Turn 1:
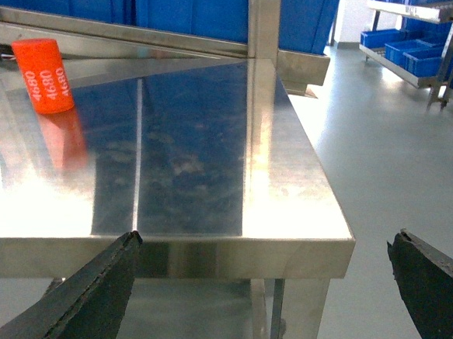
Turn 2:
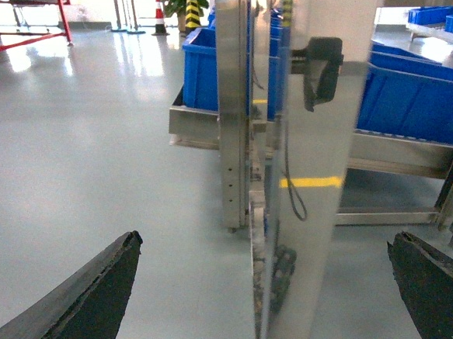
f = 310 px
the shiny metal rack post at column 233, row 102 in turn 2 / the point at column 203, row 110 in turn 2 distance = 12 cm
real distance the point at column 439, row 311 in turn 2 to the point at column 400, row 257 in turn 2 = 2 cm
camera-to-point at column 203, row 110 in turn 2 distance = 80 cm
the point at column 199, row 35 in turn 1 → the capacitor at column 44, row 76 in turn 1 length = 45 cm
